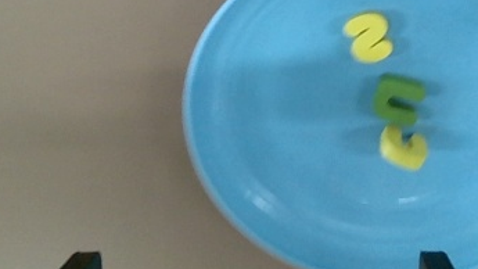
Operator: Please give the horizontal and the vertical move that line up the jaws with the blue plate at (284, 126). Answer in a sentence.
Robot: The sideways and vertical offset from the gripper's axis to the blue plate is 0.4 cm right and 1.6 cm up.
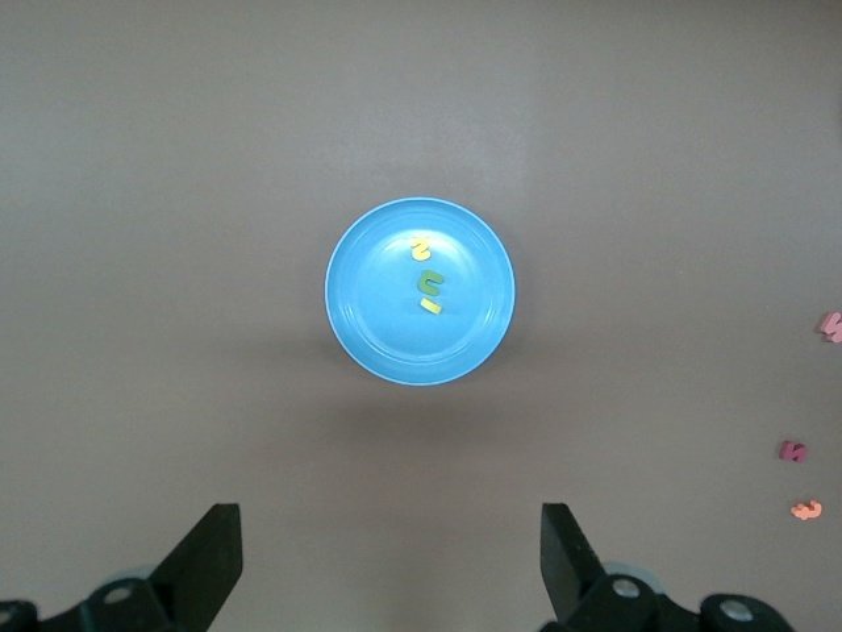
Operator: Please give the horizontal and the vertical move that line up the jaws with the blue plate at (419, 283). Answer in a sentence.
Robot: The sideways and vertical offset from the gripper's axis to the blue plate is 0.3 cm right and 6.9 cm up.
